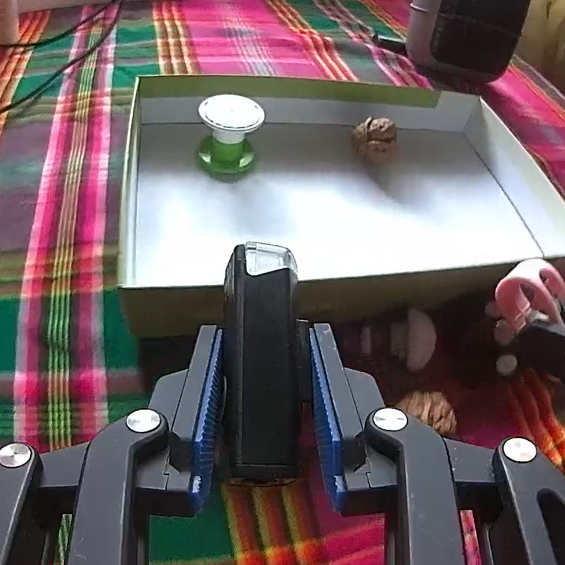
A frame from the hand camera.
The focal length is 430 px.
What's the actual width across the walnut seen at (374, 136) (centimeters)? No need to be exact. Edge to edge, the walnut seen at (374, 136) spans 3 cm.
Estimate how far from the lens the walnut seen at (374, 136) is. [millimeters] The camera sees the walnut seen at (374, 136) at a depth of 241 mm.
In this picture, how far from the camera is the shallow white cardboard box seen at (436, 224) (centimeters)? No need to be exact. The depth of the shallow white cardboard box seen at (436, 224) is 23 cm.
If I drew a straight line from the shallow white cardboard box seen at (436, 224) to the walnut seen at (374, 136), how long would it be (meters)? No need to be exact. The direct distance between the shallow white cardboard box seen at (436, 224) and the walnut seen at (374, 136) works out to 0.06 m.
